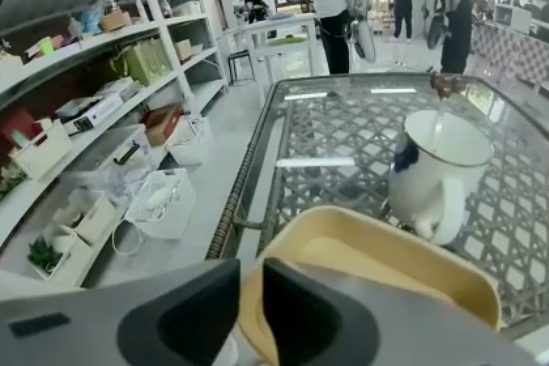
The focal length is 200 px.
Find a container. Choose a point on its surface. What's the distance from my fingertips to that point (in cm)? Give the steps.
Where the fingertips would meet: pixel (237, 253), depth ≈ 10.7 cm
Container: pixel (166, 220), depth ≈ 92.2 cm
Forward = object depth - fingertip depth = 92.2 - 10.7 = 81.5 cm
Right of the fingertips ≈ -41.0 cm
Down from the fingertips ≈ 24.5 cm
Distance = sqrt(forward^2 + right^2 + down^2) = sqrt(81.5^2 + (-41.0)^2 + 24.5^2) = 94.5 cm
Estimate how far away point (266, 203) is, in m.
0.256
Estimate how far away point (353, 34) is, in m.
1.498
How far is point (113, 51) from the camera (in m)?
1.357
